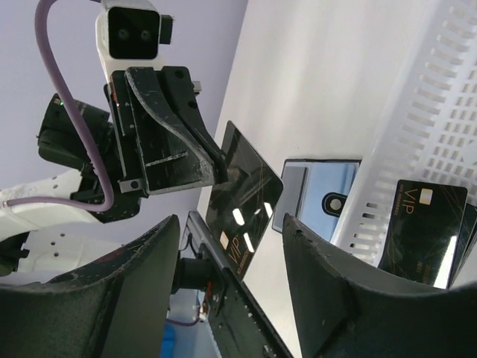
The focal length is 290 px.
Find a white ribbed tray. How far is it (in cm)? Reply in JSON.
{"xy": [425, 142], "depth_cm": 23.4}
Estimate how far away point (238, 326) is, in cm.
46.4
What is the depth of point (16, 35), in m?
0.662
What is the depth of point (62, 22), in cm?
69.5
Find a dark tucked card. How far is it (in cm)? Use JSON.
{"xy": [428, 210], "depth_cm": 21.0}
